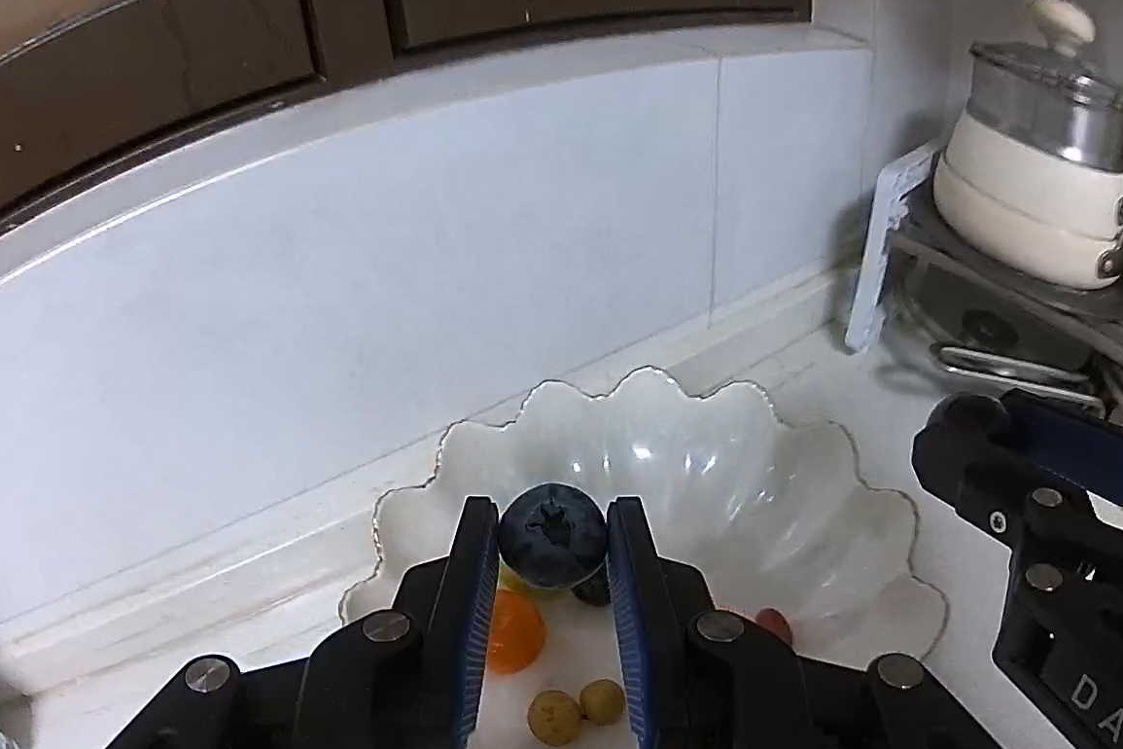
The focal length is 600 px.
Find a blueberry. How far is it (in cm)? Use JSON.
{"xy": [549, 528], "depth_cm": 11.6}
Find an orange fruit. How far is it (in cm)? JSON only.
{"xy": [517, 634], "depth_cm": 27.3}
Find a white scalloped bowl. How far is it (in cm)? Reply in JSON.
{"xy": [750, 498], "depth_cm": 33.9}
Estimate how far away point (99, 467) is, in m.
0.244
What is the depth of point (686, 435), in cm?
36.0
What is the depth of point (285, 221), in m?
0.245
